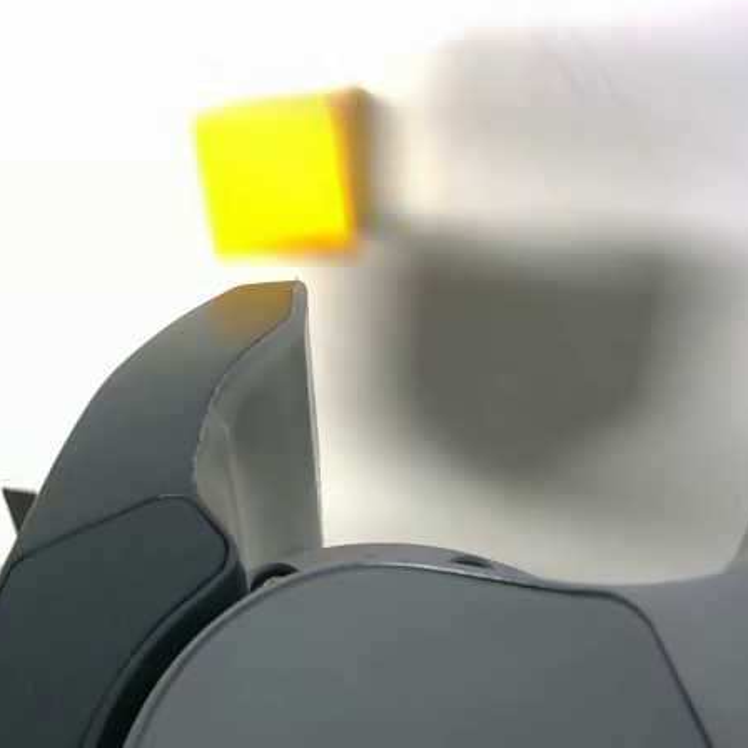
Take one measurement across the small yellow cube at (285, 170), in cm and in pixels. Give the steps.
Physical size: about 4.2 cm
Endpoints: (277, 100), (296, 255)
Size in pixels = sqrt((296 - 277)^2 + (255 - 100)^2) = 156 px
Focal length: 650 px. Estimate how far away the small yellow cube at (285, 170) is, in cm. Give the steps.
Distance from the camera = focal length * physical size / size in pixels = 650 * 4.2 / 156 = 17.5 cm
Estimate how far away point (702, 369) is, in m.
0.213
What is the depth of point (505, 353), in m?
0.225
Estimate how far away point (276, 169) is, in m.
0.174
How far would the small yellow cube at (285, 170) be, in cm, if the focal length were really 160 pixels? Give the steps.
Distance from the camera = focal length * physical size / size in pixels = 160 * 4.2 / 156 = 4.3 cm
